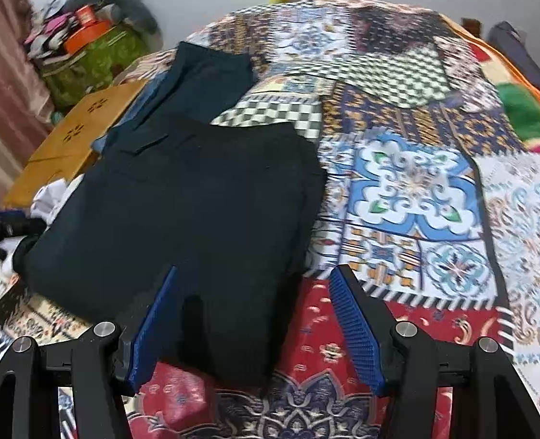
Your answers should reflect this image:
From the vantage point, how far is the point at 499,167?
0.23 meters

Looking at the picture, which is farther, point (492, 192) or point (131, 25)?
point (131, 25)

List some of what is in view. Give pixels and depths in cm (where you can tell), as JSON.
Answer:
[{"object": "wooden board", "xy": [74, 139], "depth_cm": 68.0}, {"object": "patterned bedspread", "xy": [416, 187], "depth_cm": 27.3}, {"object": "black pants", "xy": [194, 216]}]

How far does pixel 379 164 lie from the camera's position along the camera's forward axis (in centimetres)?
30.6

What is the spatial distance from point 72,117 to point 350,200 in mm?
957

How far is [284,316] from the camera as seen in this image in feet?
0.54

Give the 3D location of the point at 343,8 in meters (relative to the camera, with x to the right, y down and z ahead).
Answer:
(0.202, -0.543, 0.617)

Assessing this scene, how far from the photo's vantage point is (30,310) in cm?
18.6

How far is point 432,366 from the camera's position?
0.06 m

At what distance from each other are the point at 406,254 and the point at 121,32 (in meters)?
1.82

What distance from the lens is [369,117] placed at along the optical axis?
326mm

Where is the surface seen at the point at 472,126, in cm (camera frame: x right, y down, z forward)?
(26.7, -11.4, 30.9)

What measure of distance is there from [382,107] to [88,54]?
153.2 centimetres

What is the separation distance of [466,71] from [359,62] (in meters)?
0.20

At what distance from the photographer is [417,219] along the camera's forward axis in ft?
0.82

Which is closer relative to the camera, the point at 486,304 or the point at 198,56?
the point at 486,304

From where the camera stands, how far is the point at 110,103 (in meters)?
0.76

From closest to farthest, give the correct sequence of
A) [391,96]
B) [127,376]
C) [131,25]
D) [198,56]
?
[127,376]
[391,96]
[198,56]
[131,25]
